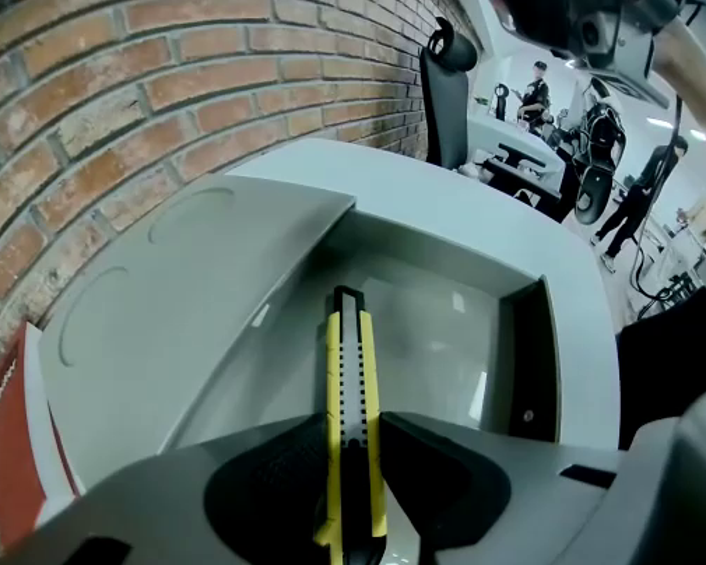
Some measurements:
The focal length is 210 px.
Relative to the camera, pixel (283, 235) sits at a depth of 12.3 centimetres.
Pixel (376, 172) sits 30.1 centimetres from the camera.
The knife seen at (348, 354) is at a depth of 11.0 centimetres.
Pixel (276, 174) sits 29.7 centimetres from the camera.
